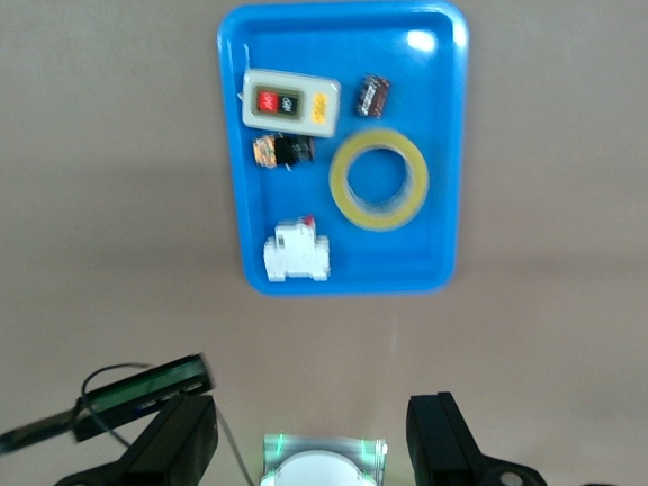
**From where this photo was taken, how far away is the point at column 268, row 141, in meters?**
0.499

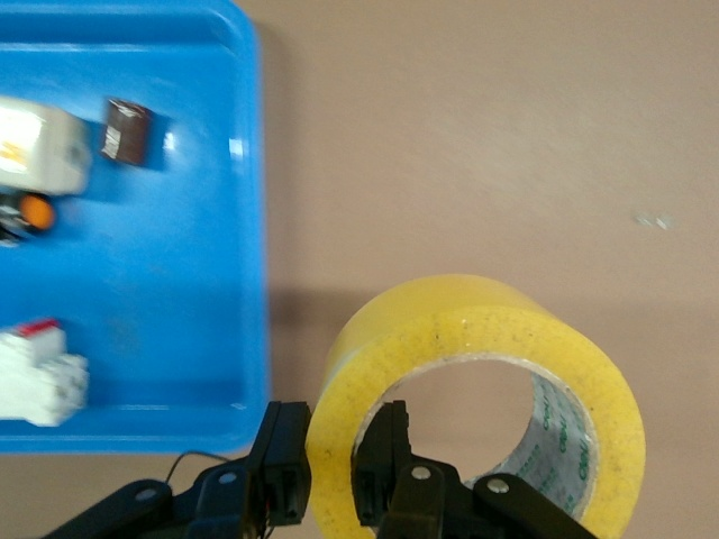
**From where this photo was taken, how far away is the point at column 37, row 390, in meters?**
0.318

